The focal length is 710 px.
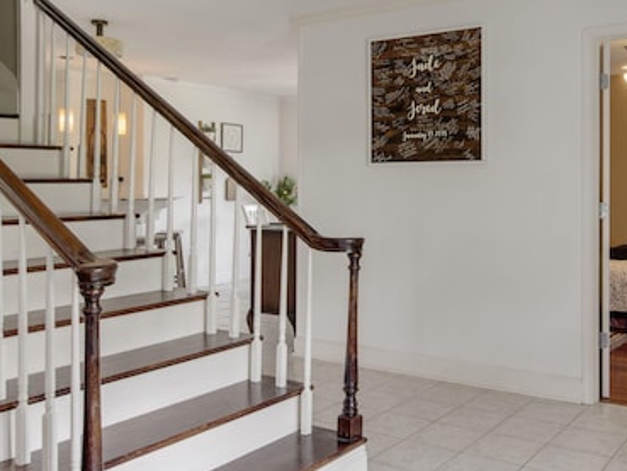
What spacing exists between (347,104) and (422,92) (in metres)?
0.60

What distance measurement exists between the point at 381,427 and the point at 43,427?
1.84m

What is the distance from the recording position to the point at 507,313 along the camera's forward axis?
4.16 metres

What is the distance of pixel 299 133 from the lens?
199 inches

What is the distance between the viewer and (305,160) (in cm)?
506

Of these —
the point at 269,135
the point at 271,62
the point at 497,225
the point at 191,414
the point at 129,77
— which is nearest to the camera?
the point at 191,414

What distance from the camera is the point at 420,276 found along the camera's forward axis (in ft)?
14.9

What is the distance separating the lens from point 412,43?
4.42 meters

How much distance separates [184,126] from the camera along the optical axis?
3192 millimetres

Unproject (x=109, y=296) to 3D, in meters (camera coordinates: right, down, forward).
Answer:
(-0.93, 0.27, 3.40)

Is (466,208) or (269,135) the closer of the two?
(466,208)

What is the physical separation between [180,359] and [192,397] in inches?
6.9

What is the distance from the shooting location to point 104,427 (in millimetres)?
2710

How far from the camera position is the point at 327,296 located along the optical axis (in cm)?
501

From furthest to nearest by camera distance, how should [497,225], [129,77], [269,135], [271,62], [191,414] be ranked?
[269,135] > [271,62] > [497,225] > [129,77] > [191,414]

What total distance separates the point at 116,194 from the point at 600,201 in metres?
2.67

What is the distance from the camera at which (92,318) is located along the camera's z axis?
202 centimetres

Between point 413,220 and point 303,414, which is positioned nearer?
point 303,414

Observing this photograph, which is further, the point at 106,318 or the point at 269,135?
the point at 269,135

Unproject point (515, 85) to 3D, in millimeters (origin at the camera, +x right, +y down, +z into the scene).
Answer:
(1190, -880, 4019)

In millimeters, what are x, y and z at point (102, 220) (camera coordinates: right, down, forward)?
(-1035, -83, 3650)

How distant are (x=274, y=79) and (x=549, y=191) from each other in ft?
14.9

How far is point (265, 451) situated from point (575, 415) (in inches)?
70.3
